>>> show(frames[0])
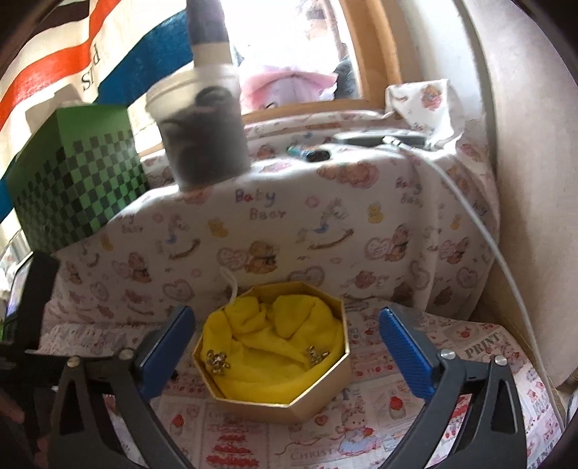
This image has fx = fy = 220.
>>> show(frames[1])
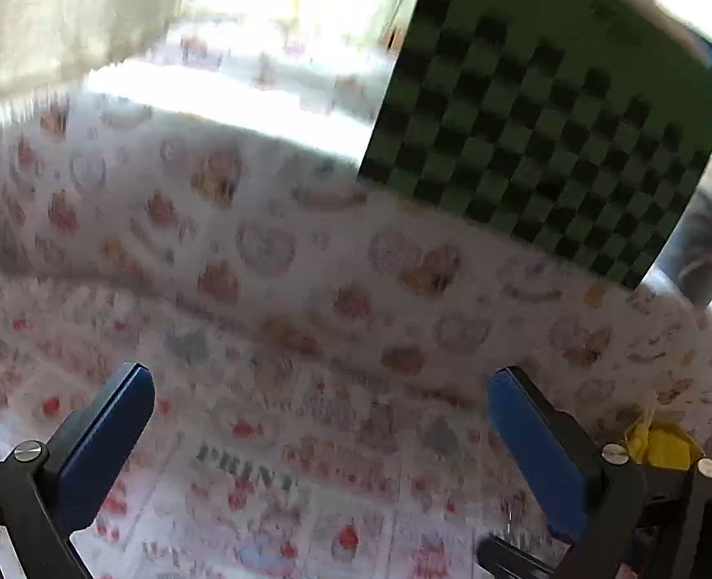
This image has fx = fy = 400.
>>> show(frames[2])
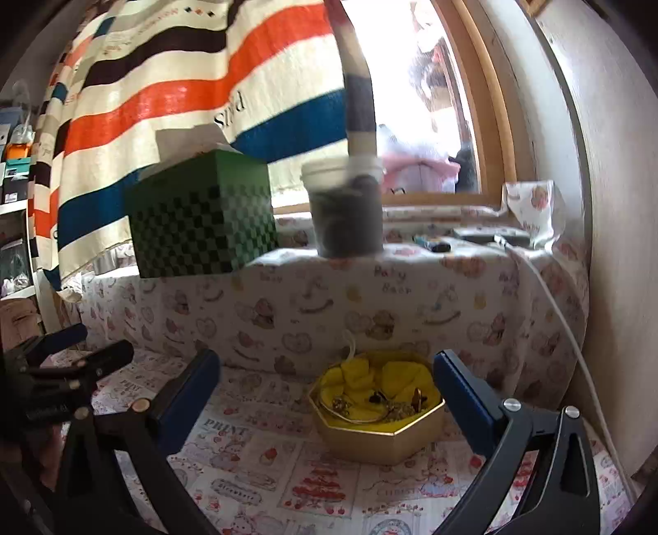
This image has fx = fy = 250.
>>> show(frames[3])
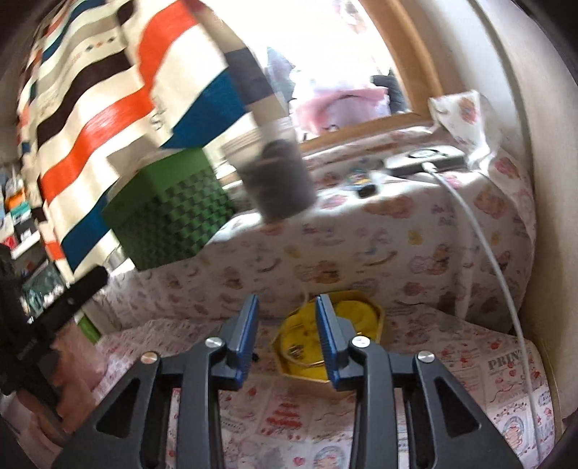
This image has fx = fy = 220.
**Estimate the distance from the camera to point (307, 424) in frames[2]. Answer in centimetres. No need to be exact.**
22 cm

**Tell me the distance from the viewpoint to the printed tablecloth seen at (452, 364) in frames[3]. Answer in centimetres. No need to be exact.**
15 cm

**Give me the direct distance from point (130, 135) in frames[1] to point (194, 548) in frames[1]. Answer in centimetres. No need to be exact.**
23 cm

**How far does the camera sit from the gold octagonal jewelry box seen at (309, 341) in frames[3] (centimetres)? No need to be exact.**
24 cm

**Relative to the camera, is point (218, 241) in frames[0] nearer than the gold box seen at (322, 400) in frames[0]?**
No

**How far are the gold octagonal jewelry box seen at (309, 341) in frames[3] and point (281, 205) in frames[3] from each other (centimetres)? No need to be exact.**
16 cm

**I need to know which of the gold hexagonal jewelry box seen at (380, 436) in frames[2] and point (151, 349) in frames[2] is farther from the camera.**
Point (151, 349) in frames[2]

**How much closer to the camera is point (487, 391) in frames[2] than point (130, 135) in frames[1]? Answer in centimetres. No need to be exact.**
13 cm

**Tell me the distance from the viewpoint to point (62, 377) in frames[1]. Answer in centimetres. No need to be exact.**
18 cm

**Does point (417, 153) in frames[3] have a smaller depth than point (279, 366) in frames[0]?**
No

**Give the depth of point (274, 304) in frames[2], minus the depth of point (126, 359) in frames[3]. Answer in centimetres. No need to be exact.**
-7 cm

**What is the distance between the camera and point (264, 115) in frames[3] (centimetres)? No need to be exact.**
21 cm

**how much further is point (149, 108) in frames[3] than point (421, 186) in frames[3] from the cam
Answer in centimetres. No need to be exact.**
14 cm

